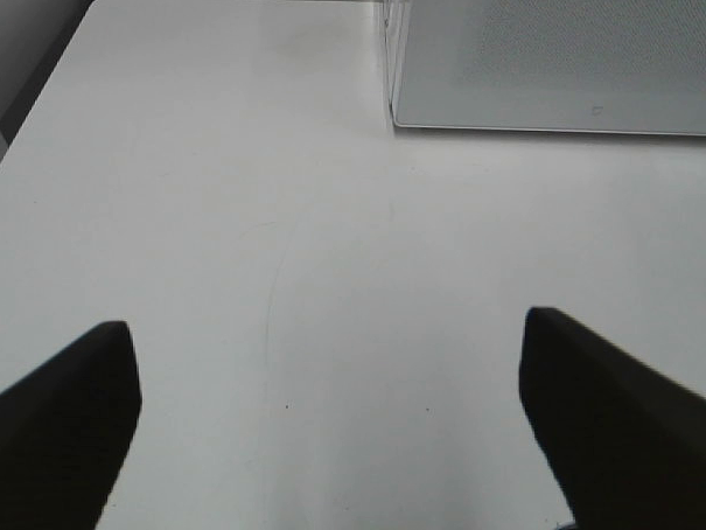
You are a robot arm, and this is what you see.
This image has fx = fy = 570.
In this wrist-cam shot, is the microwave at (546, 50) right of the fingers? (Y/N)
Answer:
Y
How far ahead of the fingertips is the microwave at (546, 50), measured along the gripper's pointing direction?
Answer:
39.2 centimeters
